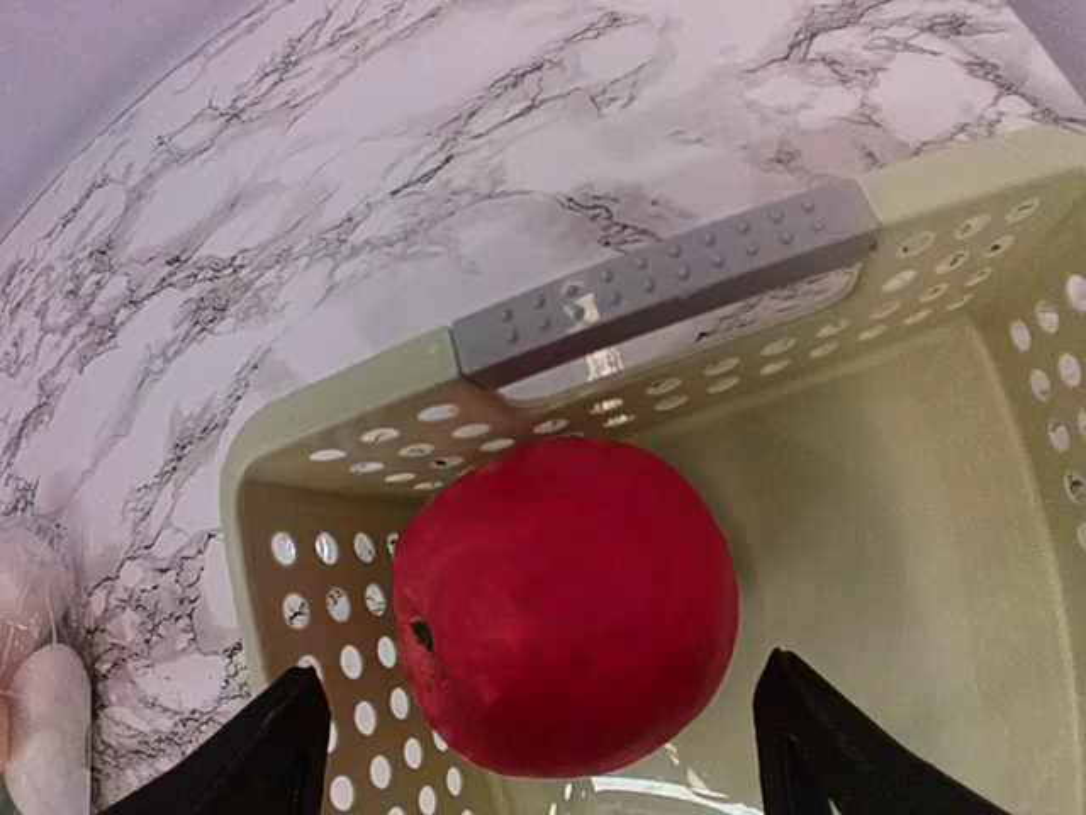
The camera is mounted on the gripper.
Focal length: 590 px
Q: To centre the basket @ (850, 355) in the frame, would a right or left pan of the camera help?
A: right
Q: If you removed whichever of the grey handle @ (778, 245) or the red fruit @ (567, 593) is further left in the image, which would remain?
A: the grey handle
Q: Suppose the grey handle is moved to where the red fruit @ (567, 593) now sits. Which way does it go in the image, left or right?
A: left
